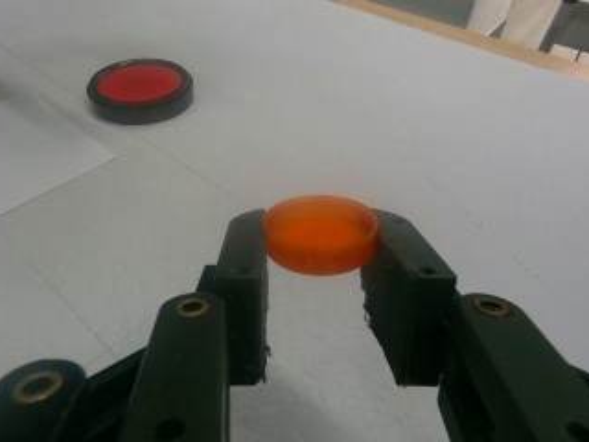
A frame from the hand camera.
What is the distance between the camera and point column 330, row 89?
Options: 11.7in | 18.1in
11.7in
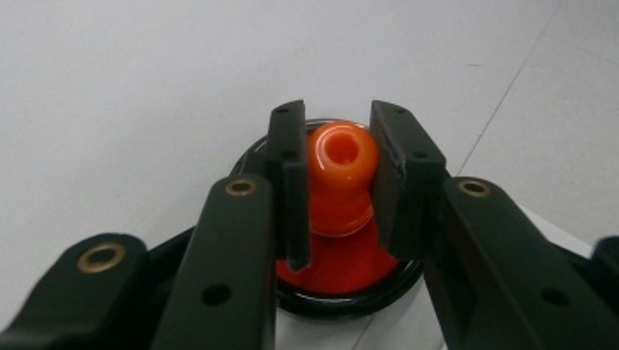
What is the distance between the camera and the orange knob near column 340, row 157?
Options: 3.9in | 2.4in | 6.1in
3.9in
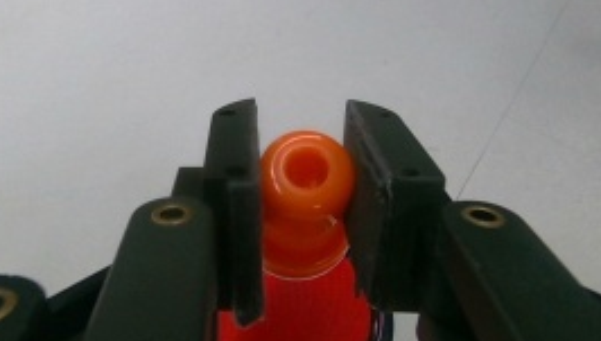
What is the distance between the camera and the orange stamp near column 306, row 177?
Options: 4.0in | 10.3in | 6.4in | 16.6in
4.0in
